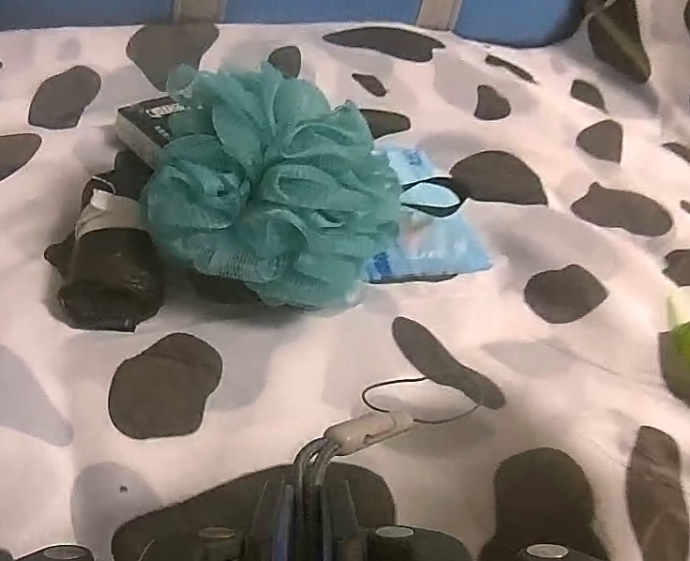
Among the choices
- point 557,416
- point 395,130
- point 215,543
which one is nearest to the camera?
point 215,543

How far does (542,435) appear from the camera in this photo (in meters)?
0.305

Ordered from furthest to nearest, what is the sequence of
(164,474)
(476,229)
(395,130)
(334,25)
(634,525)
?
(334,25)
(395,130)
(476,229)
(634,525)
(164,474)

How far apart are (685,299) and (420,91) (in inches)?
10.01

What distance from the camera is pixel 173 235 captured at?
29.9 centimetres

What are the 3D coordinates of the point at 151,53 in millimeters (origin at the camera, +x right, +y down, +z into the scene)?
(-149, -180, 514)

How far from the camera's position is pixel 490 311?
0.372 meters

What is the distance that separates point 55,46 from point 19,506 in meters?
0.382

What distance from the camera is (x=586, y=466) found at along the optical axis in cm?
29.5

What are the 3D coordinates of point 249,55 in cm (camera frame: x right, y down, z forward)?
(-7.4, -18.0, 53.4)

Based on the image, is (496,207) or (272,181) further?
(496,207)

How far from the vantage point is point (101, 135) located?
428 millimetres

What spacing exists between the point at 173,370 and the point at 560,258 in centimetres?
23.3

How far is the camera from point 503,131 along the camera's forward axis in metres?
0.510

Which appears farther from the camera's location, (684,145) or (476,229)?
(684,145)

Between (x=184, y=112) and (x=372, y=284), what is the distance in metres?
0.136

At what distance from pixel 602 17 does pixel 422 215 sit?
0.401 metres

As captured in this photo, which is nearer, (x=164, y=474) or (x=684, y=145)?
(x=164, y=474)

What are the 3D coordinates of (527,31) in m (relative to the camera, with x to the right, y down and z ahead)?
(0.188, -0.257, 0.669)

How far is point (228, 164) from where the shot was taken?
11.73 inches

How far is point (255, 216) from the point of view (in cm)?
29.6

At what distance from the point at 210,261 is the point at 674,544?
0.813 ft

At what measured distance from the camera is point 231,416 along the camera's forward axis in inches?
11.25
